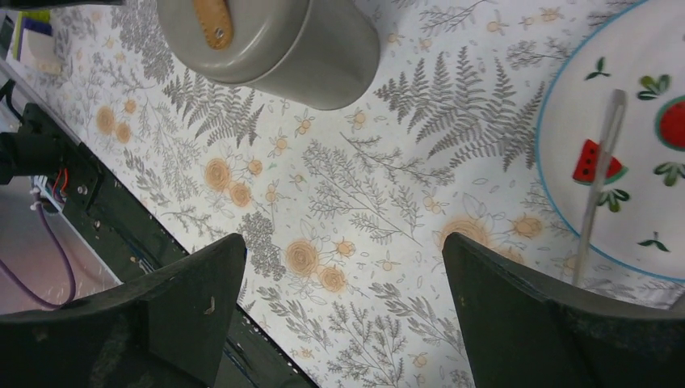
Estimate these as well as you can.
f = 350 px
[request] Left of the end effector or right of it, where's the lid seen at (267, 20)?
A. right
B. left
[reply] B
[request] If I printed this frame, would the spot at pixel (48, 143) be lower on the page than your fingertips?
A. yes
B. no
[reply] B
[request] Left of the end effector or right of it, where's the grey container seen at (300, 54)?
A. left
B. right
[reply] A
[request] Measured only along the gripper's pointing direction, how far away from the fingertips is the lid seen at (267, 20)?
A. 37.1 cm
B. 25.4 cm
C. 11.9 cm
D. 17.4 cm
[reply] C
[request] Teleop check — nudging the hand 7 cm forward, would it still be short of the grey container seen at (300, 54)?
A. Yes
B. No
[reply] A
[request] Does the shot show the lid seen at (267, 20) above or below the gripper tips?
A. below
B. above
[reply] B
